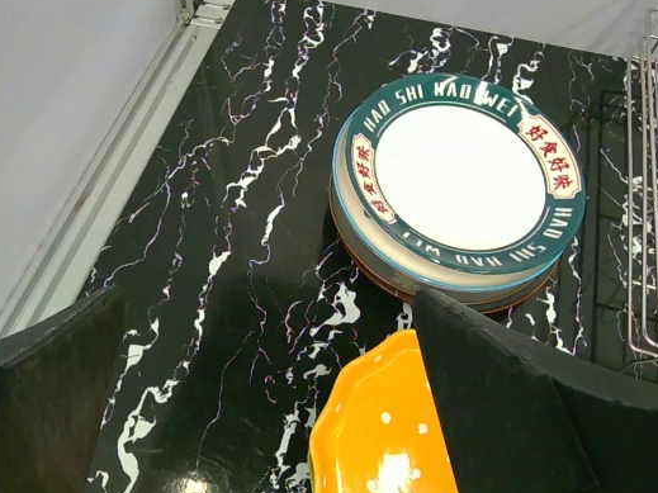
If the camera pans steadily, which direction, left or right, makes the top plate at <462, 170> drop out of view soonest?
left
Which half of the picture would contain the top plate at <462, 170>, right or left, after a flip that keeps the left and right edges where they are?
right
